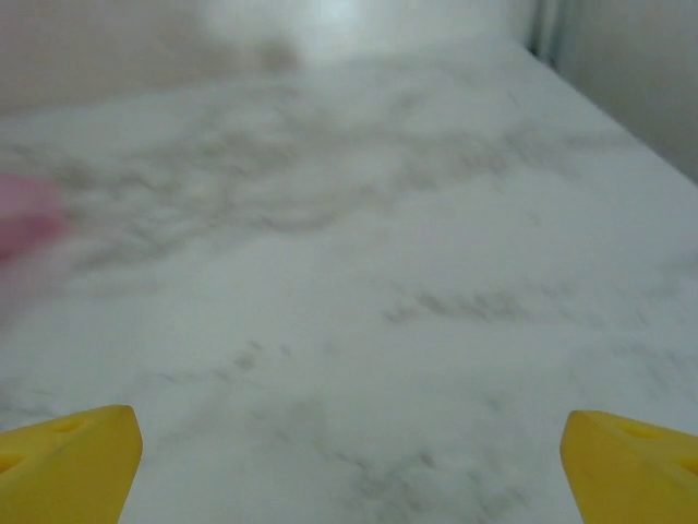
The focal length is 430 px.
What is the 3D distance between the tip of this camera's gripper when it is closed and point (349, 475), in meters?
0.08

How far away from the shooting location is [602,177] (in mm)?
270

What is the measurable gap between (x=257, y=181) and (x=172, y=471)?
0.20 meters

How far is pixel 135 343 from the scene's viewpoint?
0.705ft

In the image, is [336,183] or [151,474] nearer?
[151,474]

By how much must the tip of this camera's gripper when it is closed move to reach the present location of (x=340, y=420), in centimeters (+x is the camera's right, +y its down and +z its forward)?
(-0.4, 2.8, 8.3)

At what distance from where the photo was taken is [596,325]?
0.20 metres

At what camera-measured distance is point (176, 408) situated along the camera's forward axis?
18.7 centimetres

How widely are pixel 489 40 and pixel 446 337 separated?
0.38m

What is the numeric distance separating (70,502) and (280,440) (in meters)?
0.11

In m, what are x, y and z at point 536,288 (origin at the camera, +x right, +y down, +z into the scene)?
(0.093, 0.012, 0.214)

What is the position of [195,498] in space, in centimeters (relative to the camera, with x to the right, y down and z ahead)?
(-5.8, 8.8, 16.0)

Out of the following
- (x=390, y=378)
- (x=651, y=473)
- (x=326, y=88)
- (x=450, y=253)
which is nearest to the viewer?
(x=651, y=473)

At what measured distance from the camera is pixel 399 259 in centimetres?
23.8

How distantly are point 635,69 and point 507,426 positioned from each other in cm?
33.0

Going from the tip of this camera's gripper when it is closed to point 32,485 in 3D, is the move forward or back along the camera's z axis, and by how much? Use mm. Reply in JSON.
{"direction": "back", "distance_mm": 28}

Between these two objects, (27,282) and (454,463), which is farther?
(27,282)

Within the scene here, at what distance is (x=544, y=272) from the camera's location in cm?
22.0

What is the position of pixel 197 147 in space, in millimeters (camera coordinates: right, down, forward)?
(-123, -96, 348)

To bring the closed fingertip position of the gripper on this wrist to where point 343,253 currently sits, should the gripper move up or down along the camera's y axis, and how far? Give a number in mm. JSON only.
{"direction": "up", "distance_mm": 43}

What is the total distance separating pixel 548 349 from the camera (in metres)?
0.19

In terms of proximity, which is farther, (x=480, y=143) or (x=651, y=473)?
(x=480, y=143)

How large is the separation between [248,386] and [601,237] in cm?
20.1

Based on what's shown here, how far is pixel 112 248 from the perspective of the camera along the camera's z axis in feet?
0.88

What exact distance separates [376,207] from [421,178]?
0.139 feet

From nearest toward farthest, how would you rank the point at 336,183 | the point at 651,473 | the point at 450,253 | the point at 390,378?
the point at 651,473 → the point at 390,378 → the point at 450,253 → the point at 336,183

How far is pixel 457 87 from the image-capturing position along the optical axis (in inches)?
14.86
